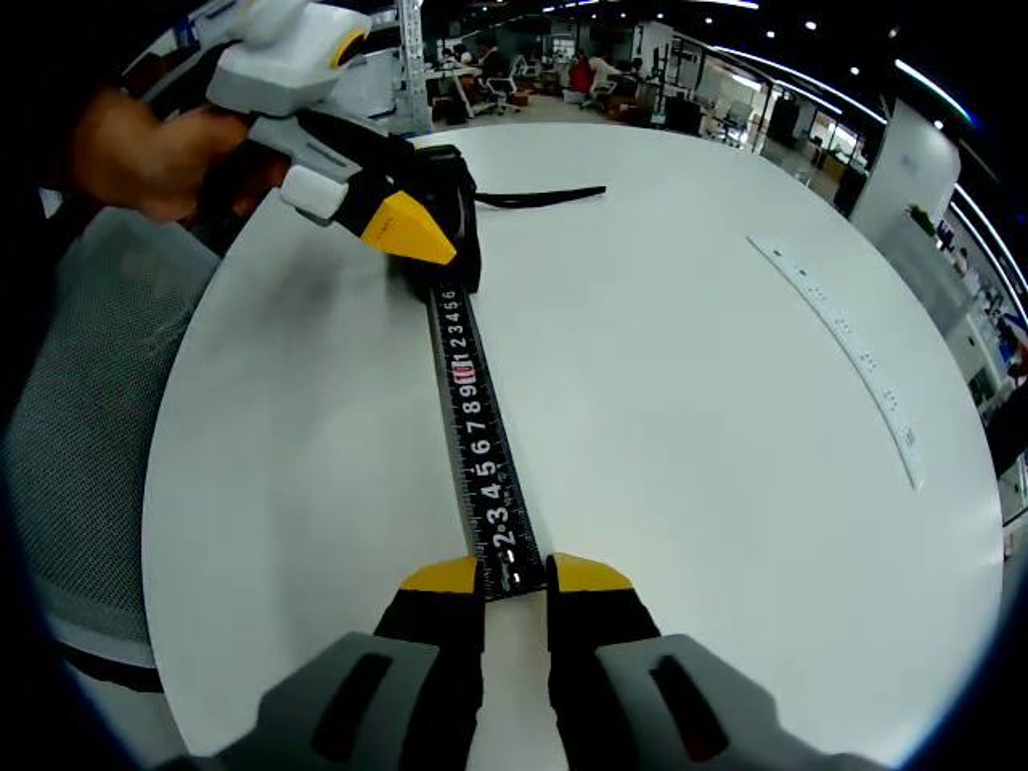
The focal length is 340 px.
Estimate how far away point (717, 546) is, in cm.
12.4
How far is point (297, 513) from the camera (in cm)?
13.1
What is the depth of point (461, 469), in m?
0.130
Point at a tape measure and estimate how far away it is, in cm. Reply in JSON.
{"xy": [490, 498], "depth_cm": 12.3}
